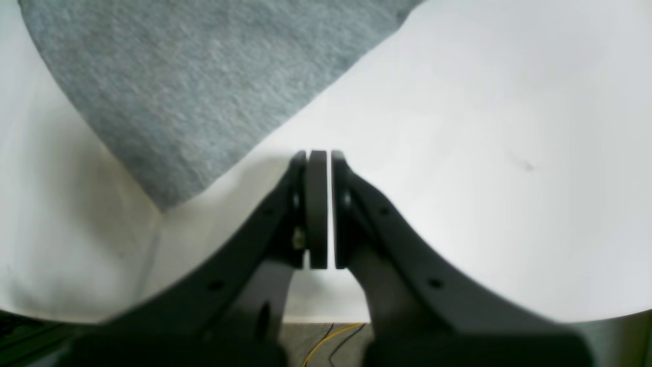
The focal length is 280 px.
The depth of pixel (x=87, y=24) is 13.2 cm.
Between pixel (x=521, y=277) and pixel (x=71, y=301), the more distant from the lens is pixel (x=521, y=277).
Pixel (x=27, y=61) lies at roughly 12.7 cm from the camera.
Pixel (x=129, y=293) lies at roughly 12.0 cm from the camera.
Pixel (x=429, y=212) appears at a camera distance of 14.2 cm.
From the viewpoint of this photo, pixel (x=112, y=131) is 12.7 cm away.
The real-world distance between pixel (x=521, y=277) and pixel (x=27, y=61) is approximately 26.4 cm.
